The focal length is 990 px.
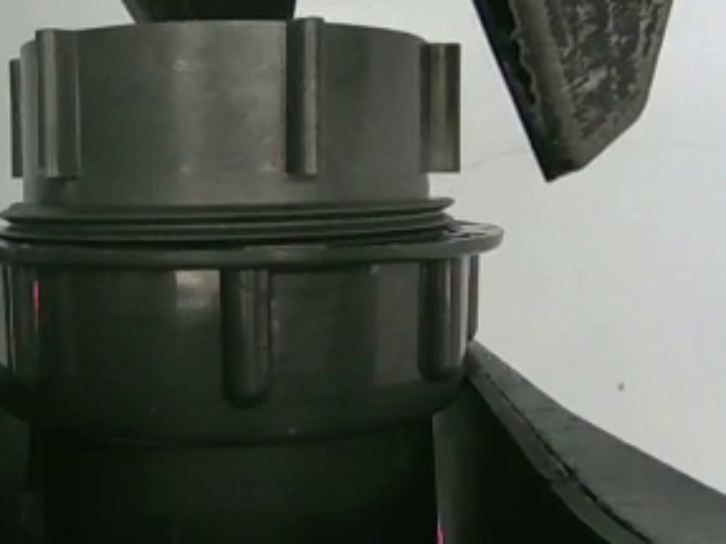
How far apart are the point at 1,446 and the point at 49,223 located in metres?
0.027

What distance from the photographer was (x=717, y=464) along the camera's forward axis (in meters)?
0.553

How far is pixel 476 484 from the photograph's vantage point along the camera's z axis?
112mm

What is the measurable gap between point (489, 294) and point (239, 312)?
1.206 feet

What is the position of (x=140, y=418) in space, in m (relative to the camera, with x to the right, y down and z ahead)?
(-0.024, 0.016, 0.106)

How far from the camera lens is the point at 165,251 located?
0.335 feet

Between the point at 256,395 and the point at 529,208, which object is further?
the point at 529,208

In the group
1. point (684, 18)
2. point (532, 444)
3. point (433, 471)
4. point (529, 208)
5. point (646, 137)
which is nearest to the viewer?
point (532, 444)

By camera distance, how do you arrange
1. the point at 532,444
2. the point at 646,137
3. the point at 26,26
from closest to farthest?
the point at 532,444 → the point at 26,26 → the point at 646,137

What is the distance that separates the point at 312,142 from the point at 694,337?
1.605ft

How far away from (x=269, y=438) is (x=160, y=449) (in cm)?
1.2

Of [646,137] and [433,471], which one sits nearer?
[433,471]

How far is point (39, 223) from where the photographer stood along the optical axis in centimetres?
10.9

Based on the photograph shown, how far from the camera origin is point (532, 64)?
0.338 feet

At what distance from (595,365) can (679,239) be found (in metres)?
0.108

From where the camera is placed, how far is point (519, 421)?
10.8 cm

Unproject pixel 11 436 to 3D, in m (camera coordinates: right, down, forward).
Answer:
(-0.042, 0.020, 0.116)

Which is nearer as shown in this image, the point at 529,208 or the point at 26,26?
the point at 26,26

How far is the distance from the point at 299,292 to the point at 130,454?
26mm

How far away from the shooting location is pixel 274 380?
0.108 metres

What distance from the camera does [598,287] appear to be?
1.691ft

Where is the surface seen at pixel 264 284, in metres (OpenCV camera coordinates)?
(-0.011, 0.001, 0.105)

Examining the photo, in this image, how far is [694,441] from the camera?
0.544 meters
